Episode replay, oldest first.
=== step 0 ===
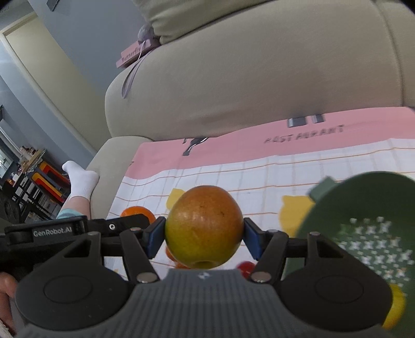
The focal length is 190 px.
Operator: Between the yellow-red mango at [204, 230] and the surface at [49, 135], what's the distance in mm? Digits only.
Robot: 2039
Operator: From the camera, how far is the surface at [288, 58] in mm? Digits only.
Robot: 329
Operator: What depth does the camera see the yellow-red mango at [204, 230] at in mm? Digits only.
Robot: 110
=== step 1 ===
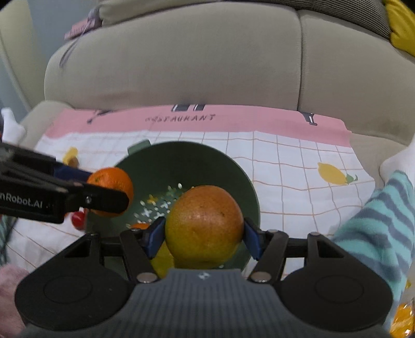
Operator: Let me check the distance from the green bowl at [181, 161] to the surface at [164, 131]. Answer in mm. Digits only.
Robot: 166
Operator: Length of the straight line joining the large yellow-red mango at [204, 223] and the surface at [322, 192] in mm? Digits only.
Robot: 240
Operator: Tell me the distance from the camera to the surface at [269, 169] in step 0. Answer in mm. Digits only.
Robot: 324
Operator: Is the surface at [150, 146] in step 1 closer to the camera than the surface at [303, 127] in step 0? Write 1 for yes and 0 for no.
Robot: 1
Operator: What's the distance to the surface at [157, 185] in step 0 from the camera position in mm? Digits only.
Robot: 452
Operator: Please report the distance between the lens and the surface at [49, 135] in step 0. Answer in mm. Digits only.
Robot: 1416
